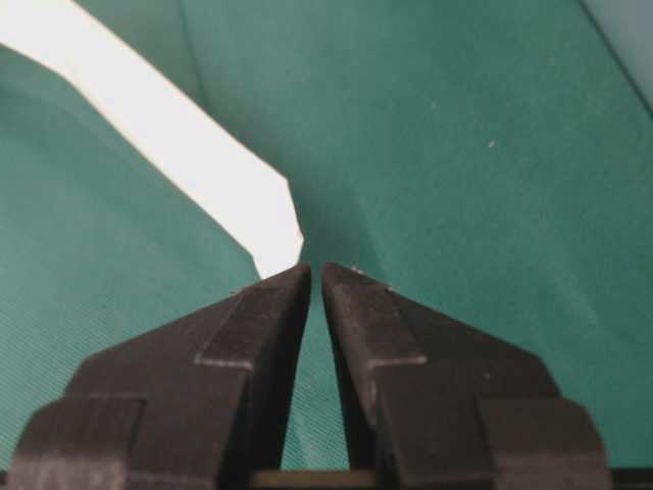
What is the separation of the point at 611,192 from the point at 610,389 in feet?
0.316

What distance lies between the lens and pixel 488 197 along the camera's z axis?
287 mm

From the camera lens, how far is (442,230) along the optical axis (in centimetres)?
27.3

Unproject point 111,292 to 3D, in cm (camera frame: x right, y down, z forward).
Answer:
(-7.7, 1.4, 24.4)

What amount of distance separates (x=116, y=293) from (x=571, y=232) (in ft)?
0.620

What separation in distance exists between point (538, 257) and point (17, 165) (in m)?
0.214

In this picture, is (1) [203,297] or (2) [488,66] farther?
(2) [488,66]

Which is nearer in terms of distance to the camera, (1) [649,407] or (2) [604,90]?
(1) [649,407]

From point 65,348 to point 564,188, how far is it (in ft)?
0.714

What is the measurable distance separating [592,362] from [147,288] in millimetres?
170

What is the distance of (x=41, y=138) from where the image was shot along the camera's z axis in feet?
0.887

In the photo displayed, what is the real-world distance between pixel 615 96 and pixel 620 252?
0.092 m

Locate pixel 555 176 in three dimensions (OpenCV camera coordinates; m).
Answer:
(0.105, -0.036, 0.299)

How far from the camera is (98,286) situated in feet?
0.801

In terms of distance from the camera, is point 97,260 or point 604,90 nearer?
point 97,260

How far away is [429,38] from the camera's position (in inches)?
12.90

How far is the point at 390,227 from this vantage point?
26.8 cm

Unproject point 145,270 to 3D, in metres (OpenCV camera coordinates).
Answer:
(-0.067, 0.006, 0.250)

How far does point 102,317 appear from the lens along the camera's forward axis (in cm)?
23.8

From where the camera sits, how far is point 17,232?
0.251 m

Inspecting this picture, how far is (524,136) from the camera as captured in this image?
0.308 m
